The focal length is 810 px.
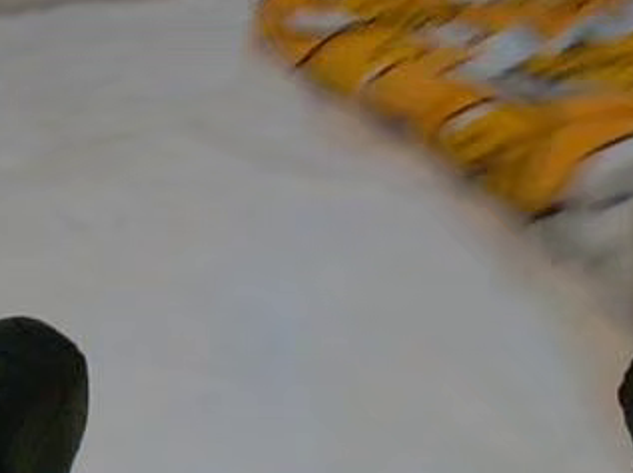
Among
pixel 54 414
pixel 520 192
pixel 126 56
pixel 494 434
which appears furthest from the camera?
pixel 126 56

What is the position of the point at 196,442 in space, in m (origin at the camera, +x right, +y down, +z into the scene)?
(-0.053, 0.090, 0.346)

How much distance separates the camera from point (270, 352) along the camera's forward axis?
1.297 feet

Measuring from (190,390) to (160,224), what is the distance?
0.18 meters

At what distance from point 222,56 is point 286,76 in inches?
4.35

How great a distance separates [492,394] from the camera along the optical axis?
35.1cm

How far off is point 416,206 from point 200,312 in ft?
0.51

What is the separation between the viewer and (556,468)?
0.31 metres

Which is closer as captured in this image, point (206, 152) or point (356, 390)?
point (356, 390)

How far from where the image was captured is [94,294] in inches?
18.23

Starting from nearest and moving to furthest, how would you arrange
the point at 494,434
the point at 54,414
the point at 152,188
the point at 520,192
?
the point at 54,414
the point at 494,434
the point at 520,192
the point at 152,188

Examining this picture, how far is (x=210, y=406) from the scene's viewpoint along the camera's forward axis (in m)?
0.37

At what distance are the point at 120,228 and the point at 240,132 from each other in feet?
0.52

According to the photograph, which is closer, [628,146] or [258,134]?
[628,146]

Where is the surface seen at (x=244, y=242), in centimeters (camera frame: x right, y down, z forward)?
(-4.5, 0.4, 49.4)

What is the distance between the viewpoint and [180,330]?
42.1 cm

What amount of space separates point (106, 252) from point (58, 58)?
0.48 metres

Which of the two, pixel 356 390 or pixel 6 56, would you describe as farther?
pixel 6 56

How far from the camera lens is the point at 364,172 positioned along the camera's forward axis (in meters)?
0.56

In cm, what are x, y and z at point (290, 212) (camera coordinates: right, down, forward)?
(-1.7, -1.5, 52.0)

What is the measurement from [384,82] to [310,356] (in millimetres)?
288

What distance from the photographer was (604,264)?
1.313 ft

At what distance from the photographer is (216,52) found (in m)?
0.85
